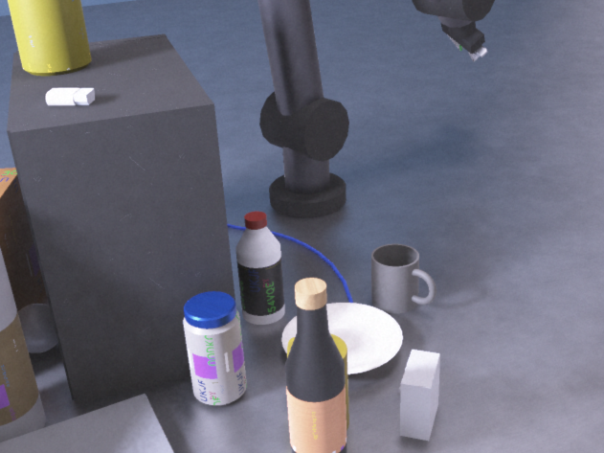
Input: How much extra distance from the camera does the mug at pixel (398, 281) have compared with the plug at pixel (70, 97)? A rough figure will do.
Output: Approximately 8 in.
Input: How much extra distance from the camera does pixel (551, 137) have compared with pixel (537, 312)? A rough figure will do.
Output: Approximately 23 in.
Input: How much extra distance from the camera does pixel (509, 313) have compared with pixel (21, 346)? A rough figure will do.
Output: Approximately 8 in.
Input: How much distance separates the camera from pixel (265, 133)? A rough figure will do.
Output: Approximately 53 in.
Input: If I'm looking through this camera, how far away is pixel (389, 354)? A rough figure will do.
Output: Approximately 38 in.
